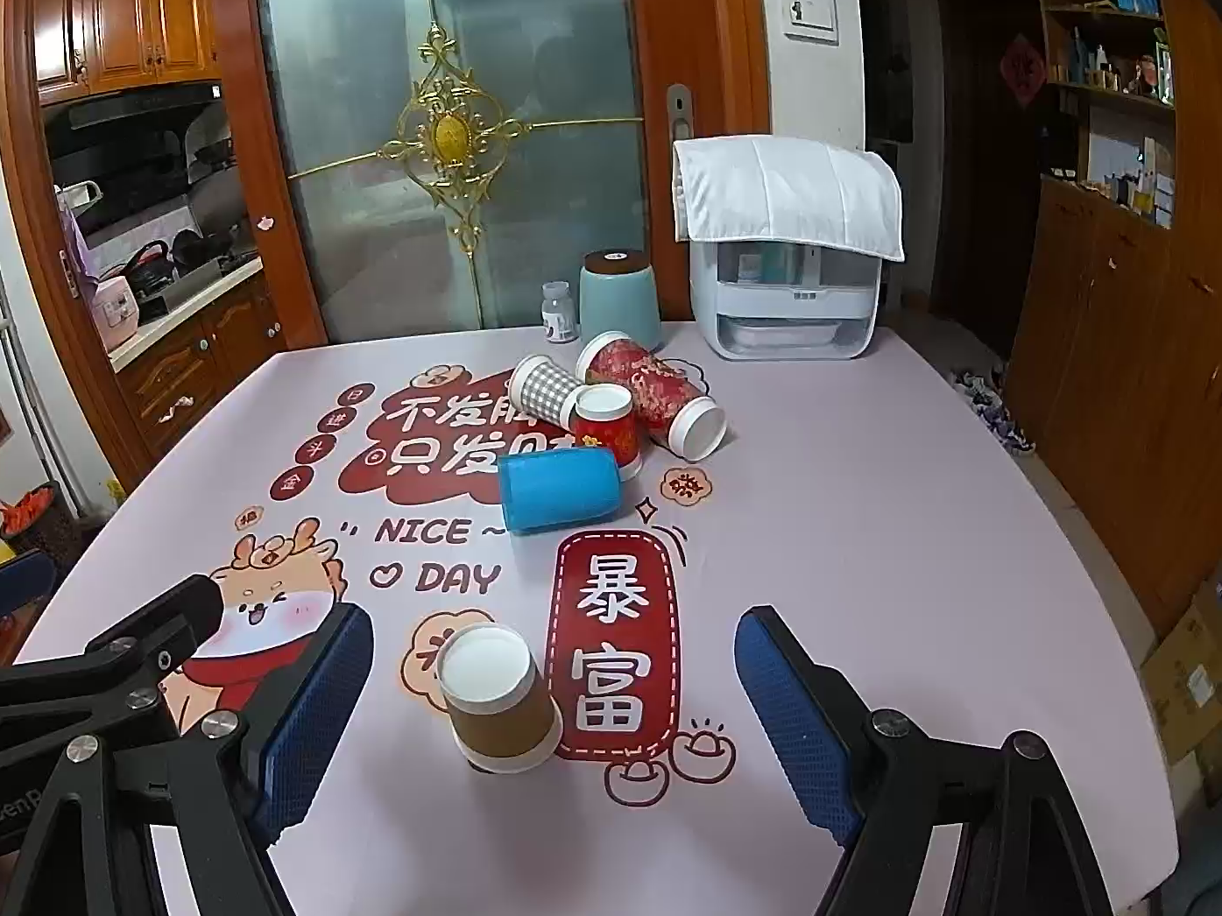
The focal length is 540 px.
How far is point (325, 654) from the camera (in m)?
0.10
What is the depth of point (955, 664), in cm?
31.2
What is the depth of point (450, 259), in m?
0.87
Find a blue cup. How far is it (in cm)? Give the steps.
Position in the image: (547, 488)
Edges: (501, 496), (619, 477)
Apparent span = sqrt((619 - 501)**2 + (496 - 477)**2) = 120 px
True span ~ 10.1 cm
Distance = focal length * true span / apparent span = 540 * 10.1 / 120 = 45.5 cm
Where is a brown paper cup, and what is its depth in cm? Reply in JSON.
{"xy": [508, 725], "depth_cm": 28.0}
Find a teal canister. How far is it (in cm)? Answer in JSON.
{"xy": [615, 283], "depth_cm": 67.0}
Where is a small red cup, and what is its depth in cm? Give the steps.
Position in the image: (600, 421)
Edges: (576, 438), (637, 427)
Apparent span = sqrt((637 - 576)**2 + (438 - 427)**2) = 62 px
True span ~ 5.8 cm
Distance = focal length * true span / apparent span = 540 * 5.8 / 62 = 50.5 cm
